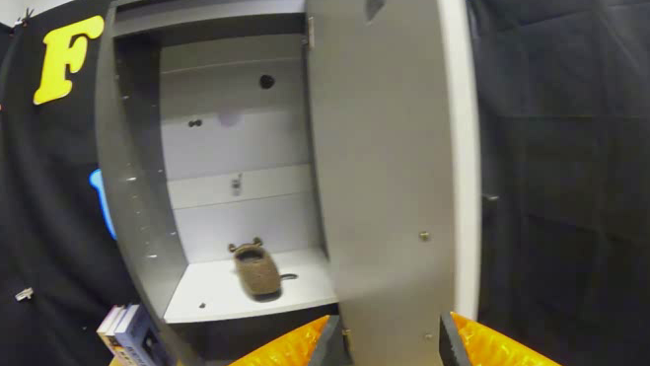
the spot at (487, 325) camera range	1132 mm
farther of the spot at (233, 149) and the grey shoe cabinet at (134, 190)	the spot at (233, 149)
the spot at (604, 151) camera depth	622 mm
the spot at (140, 271) depth (from camera)	450 mm
larger camera distance the spot at (568, 87) or the spot at (174, 352)	the spot at (568, 87)
the spot at (604, 151) → the grey shoe cabinet at (134, 190) length	1084 mm
